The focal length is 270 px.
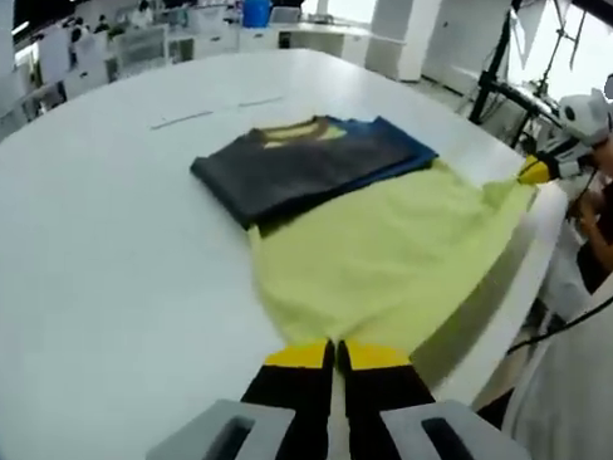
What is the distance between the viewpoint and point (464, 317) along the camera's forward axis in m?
0.208

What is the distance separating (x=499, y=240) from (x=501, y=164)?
366 mm

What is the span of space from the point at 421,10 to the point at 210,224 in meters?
4.435

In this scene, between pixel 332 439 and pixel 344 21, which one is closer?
pixel 332 439

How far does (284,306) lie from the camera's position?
20.9 cm

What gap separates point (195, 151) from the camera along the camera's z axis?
0.364 metres

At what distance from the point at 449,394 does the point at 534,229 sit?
0.312 metres

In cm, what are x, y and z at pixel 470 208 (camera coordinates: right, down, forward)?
(22.4, -3.0, 31.7)

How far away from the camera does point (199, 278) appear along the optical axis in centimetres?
22.3

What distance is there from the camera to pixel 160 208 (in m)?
0.279

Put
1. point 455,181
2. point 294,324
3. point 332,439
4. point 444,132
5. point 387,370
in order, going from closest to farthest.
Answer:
1. point 387,370
2. point 332,439
3. point 294,324
4. point 455,181
5. point 444,132

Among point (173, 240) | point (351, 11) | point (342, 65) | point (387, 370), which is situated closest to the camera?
point (387, 370)

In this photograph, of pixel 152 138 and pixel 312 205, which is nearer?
pixel 312 205

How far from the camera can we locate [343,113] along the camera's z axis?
1.625 feet

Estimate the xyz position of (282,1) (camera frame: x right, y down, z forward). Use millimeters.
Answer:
(-488, -3395, 2905)

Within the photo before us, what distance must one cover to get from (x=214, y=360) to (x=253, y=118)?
0.404 metres

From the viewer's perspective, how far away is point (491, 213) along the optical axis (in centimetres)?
30.8

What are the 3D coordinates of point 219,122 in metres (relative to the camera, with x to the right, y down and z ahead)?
(-0.160, -0.189, 0.433)

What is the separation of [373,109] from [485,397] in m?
0.916

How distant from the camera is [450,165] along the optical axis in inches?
15.66

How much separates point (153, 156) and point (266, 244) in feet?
0.842

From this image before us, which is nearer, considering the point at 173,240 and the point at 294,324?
the point at 294,324

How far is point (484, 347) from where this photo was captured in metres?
0.186
